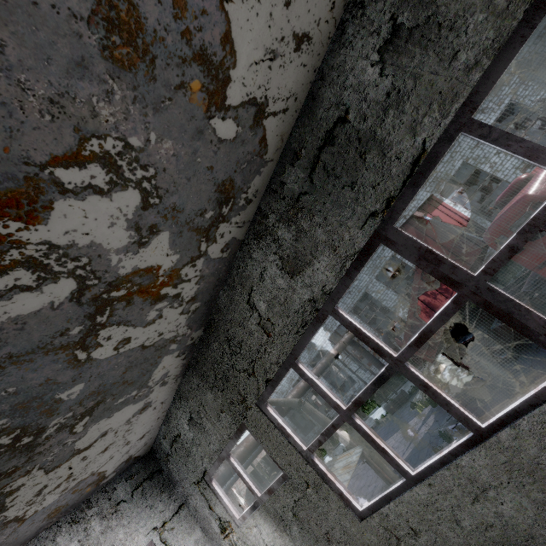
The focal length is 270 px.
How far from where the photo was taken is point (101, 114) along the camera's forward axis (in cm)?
215

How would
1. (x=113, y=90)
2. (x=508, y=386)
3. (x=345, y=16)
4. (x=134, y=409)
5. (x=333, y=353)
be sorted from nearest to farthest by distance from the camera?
(x=113, y=90) → (x=345, y=16) → (x=134, y=409) → (x=508, y=386) → (x=333, y=353)

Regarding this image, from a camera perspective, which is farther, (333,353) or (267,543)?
(333,353)

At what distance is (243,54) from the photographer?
8.86ft

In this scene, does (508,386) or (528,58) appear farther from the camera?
(528,58)

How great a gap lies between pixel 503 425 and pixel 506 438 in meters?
0.13

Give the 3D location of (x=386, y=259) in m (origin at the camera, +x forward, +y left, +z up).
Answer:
(26.00, -10.77, 1.26)

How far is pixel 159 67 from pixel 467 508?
5.95 meters

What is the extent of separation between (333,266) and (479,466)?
3.01 metres

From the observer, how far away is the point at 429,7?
2852mm

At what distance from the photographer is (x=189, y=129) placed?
2.77 metres

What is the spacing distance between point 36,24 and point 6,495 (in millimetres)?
6323

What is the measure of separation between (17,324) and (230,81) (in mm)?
3236

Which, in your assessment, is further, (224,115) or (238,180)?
(238,180)

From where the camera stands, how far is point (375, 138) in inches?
132

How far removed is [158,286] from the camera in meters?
3.91

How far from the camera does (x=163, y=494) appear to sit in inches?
301

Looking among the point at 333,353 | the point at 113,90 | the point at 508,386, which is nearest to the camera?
the point at 113,90

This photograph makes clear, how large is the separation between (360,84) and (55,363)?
5085 millimetres

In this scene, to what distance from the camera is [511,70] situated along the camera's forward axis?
754 inches

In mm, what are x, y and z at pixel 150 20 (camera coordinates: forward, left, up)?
(2012, 902, 1858)

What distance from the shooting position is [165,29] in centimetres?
211

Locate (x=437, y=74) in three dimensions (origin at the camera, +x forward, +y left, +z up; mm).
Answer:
(2910, -1751, 2114)
